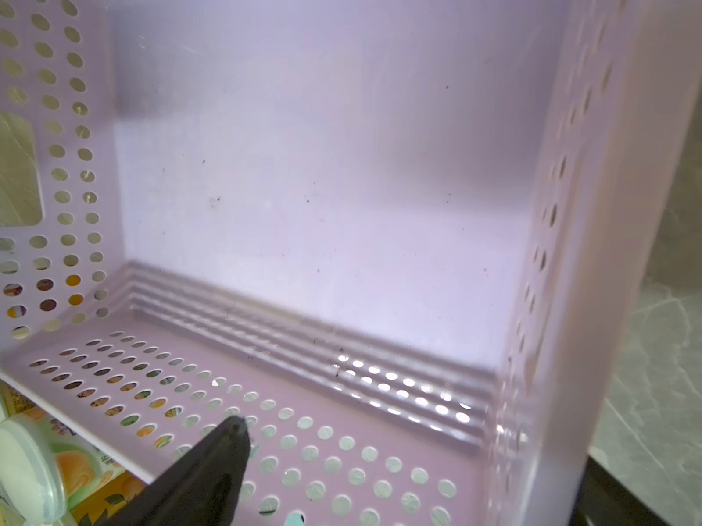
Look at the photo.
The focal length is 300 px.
### In this wrist-cam shot, is the can at 52,468 right of the fingers? True or false?
False.

### What's the tool-frame vertical offset between the gripper's line and the can at 52,468? Tell me briefly.
Approximately 12 centimetres down.

### What side-to-side motion aligns the claw with the basket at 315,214? Reply in plain English.
4 centimetres to the left to line up with the basket.

### In the wrist-mounted camera's frame, is an up or a down shift needed to point at the basket? Tell me briefly.
Up, in the camera frame.

### In the approach direction, what's the distance between the fingertips and the can at 52,468? Tell me briefly.
6 centimetres forward.

### In the direction the gripper is pointing, how far off is the basket? Tell me briefly.
11 centimetres in the pointing direction.

